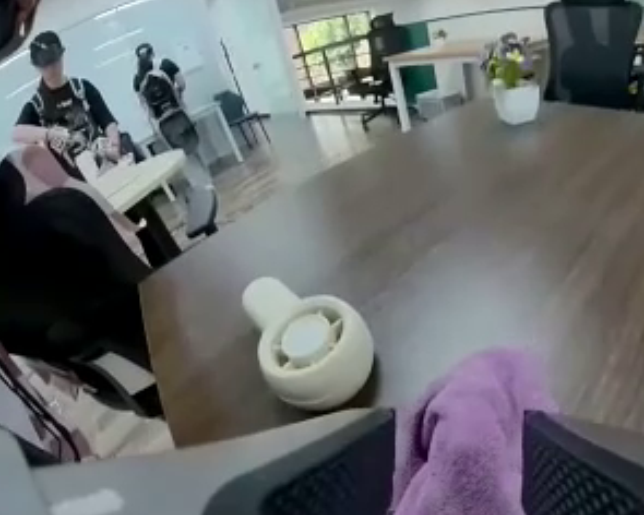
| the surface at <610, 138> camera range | 14 inches |
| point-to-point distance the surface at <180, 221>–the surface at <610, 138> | 136 inches |
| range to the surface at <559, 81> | 51 inches |
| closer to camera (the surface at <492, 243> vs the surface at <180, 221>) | the surface at <492, 243> |
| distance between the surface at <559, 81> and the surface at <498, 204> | 65 inches |
